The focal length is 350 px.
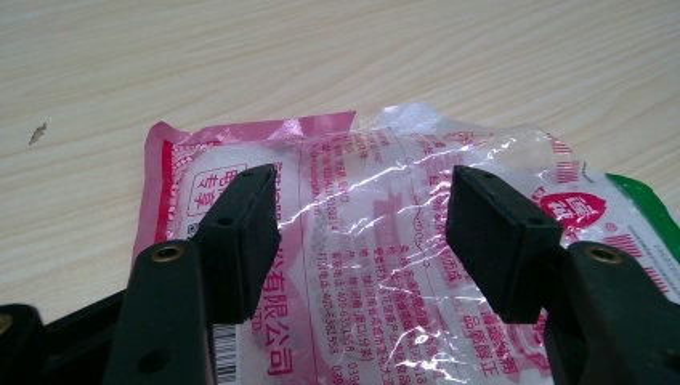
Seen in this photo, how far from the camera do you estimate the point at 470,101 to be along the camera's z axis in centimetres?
21.2

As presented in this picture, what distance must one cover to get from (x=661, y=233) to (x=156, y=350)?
16.4cm

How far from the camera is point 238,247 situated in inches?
2.89

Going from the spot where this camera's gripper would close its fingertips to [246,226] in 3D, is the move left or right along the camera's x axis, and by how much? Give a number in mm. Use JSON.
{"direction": "left", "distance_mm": 30}

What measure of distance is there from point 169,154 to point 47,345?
12.6 centimetres

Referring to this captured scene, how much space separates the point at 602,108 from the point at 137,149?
0.273 meters

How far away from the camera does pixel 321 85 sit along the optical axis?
21.8 centimetres

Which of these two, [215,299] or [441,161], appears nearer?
[215,299]

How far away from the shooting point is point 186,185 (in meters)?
0.151

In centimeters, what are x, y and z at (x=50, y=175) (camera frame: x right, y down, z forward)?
(-15.0, -0.9, 17.9)

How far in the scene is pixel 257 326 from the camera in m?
0.120

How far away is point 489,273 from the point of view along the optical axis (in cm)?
8.2

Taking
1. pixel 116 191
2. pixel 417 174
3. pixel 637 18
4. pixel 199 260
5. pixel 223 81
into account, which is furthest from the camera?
pixel 637 18

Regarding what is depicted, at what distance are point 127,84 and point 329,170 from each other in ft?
0.524

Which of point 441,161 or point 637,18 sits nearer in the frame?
point 441,161

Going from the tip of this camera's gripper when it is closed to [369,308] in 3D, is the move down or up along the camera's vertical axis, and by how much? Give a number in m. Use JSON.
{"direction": "down", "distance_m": 0.032}

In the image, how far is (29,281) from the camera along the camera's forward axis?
0.486ft

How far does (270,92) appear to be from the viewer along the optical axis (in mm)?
215

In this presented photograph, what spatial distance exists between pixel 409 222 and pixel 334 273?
0.112 feet

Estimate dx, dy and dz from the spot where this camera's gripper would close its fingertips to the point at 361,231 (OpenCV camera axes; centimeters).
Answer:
(-0.1, 0.7, 1.6)

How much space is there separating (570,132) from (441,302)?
147 millimetres

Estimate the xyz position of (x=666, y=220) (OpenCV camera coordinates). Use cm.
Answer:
(12.3, 1.0, 13.0)

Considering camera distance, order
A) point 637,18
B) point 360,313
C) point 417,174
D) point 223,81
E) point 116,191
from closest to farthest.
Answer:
point 360,313
point 417,174
point 116,191
point 223,81
point 637,18

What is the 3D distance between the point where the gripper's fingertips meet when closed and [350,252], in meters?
0.020

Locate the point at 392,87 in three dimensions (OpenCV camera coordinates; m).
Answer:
(0.033, -0.066, 0.219)

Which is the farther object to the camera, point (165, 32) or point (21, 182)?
point (165, 32)

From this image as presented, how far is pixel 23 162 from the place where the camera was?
0.599 ft
